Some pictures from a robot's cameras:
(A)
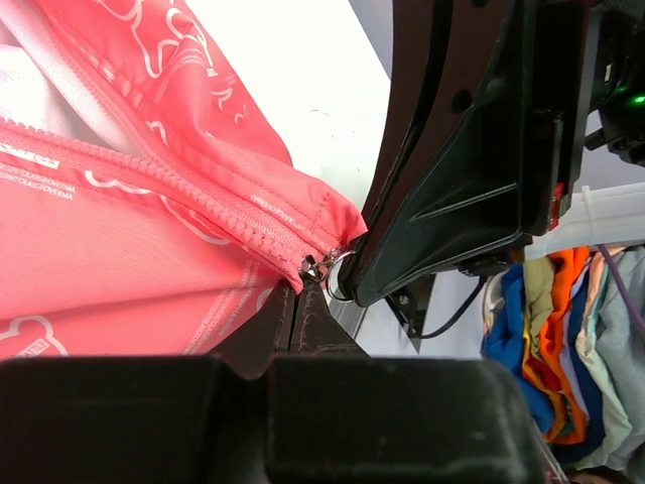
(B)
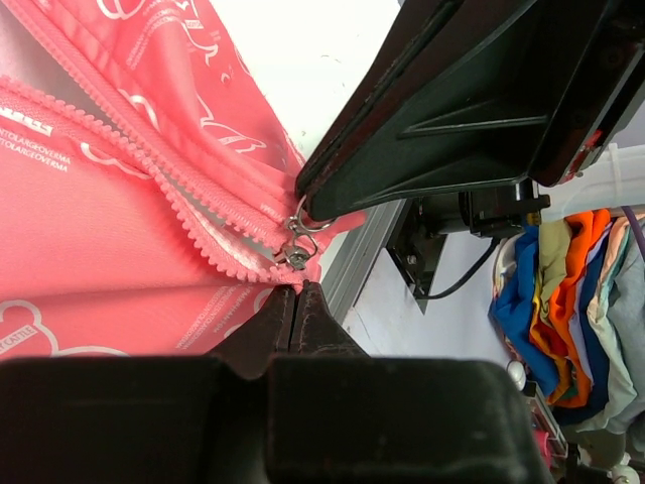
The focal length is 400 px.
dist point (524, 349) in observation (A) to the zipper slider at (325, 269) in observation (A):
26 in
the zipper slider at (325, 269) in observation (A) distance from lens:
6 in
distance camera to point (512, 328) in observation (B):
27 in
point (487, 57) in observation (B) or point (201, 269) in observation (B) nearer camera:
Point (487, 57) in observation (B)
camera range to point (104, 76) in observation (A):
8 in
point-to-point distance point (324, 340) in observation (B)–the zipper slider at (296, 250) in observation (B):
2 in
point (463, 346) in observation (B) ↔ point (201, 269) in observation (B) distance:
21 in
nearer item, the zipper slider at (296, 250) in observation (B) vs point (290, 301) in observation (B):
Point (290, 301) in observation (B)
